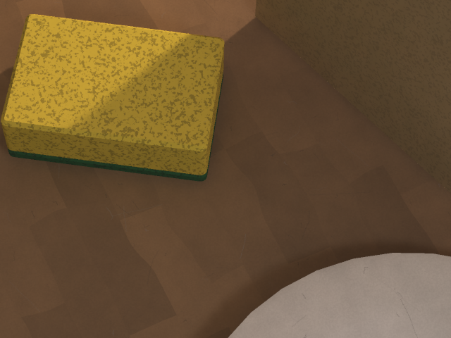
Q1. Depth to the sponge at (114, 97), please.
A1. 693 mm

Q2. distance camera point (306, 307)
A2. 663 mm

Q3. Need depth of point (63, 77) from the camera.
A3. 698 mm

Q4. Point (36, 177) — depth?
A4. 712 mm

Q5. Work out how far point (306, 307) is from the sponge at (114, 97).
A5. 143 mm

